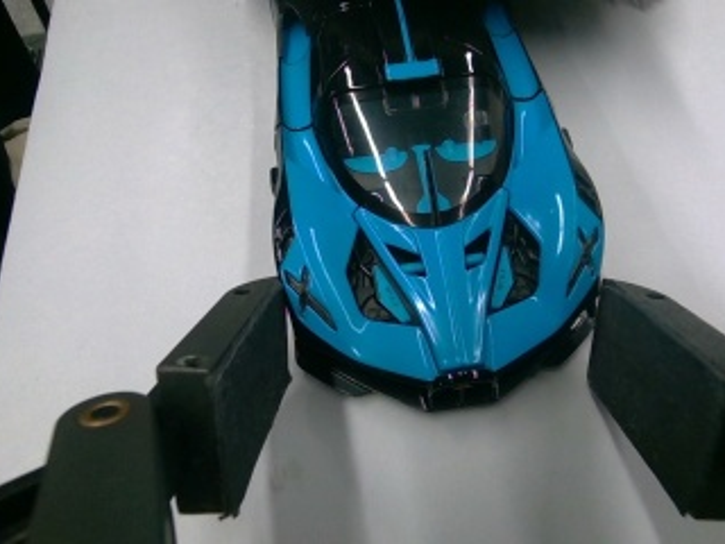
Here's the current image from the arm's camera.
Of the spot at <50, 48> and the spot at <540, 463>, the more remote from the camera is the spot at <50, 48>.
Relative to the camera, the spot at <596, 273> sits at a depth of nine centimetres.
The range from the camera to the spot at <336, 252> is nine centimetres.
